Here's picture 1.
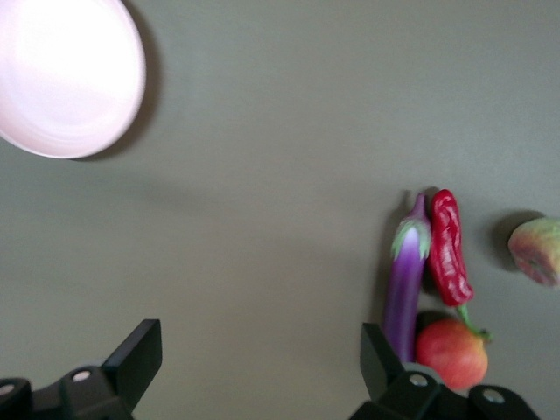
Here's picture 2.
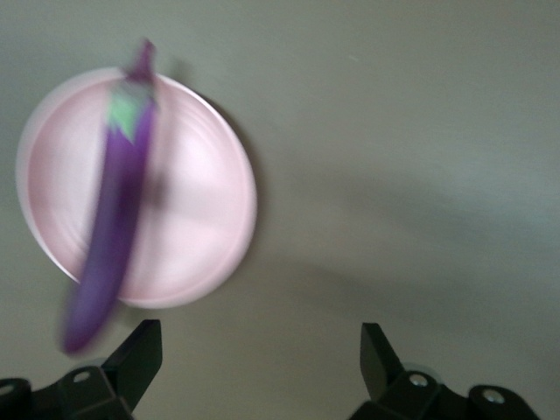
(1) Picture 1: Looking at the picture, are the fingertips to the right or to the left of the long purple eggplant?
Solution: left
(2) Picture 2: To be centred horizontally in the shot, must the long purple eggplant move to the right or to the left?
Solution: right
